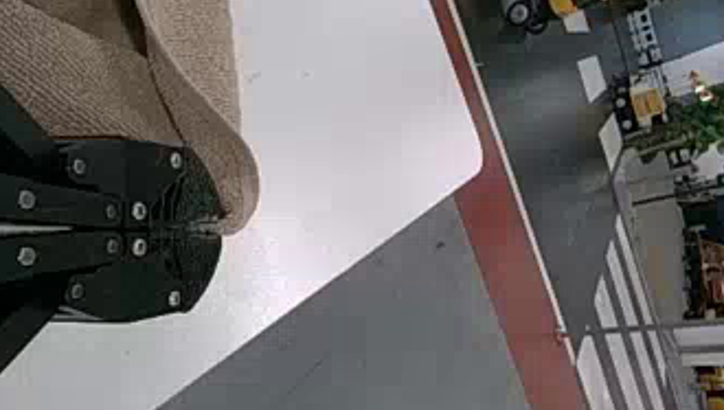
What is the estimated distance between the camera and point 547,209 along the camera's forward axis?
3575 mm

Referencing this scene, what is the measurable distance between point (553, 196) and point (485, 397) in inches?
85.83

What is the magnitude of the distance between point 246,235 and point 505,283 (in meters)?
2.526

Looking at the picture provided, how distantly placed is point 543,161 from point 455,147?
354.8 cm

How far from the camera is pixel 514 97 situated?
360.9 cm

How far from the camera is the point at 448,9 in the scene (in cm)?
294.7

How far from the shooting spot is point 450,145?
20.02 inches

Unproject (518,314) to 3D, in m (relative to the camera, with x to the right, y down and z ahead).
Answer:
(0.897, 0.628, 2.657)

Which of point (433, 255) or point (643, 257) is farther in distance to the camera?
point (643, 257)

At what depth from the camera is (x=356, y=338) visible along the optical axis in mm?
1525

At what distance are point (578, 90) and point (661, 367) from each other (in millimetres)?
3686

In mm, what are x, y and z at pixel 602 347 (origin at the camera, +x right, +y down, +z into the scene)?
(2039, 1211, 3889)

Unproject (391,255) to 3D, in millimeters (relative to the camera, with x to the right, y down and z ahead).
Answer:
(113, 192, 1788)

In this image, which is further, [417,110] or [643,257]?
[643,257]

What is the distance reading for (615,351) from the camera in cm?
421.9

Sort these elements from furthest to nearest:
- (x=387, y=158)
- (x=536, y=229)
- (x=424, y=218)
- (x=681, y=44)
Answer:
(x=681, y=44), (x=536, y=229), (x=424, y=218), (x=387, y=158)

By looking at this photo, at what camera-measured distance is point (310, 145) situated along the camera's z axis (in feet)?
1.111

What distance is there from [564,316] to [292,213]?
3.460m

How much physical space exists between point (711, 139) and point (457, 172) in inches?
347.05

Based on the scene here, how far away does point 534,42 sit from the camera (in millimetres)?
4538

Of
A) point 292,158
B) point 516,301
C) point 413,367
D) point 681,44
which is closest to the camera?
point 292,158

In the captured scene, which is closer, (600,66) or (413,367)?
(413,367)

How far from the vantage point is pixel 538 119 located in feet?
13.121
